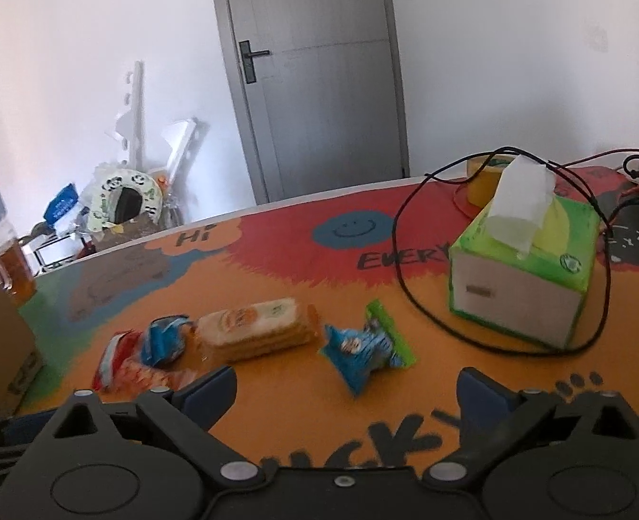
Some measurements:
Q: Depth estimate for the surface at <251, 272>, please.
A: The z-distance from the camera to the surface at <251, 272> is 35.8 cm.
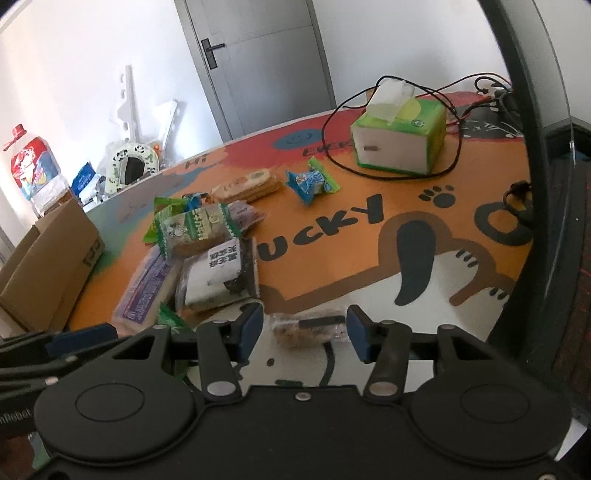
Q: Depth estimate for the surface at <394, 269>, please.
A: The z-distance from the camera to the surface at <394, 269> is 21.2 cm.
